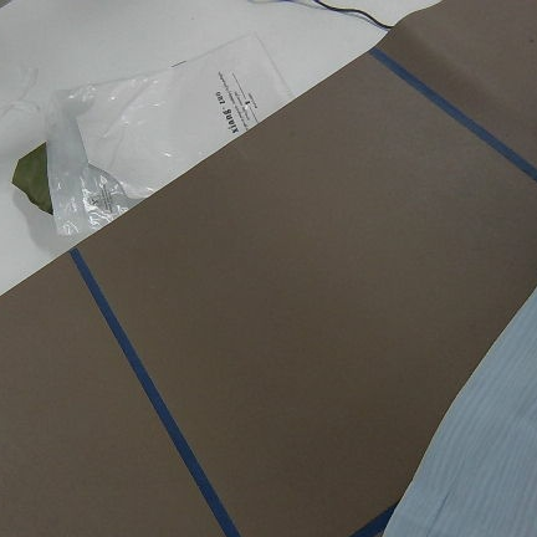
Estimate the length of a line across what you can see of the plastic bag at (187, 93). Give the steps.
Actual span ~ 36.2 cm
Endpoints: (48, 178), (263, 48)
Span in the image = sqrt((263 - 48)**2 + (178 - 48)**2) = 251 px
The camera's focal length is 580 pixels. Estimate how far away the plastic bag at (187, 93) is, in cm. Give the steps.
Depth = focal length * actual span / span in the image = 580 * 36.2 / 251 = 83.6 cm
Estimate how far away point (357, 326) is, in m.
0.504
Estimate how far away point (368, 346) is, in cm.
49.3
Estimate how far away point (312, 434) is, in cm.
47.1
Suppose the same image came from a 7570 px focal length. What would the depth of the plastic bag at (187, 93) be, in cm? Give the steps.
Depth = focal length * actual span / span in the image = 7570 * 36.2 / 251 = 1091.8 cm
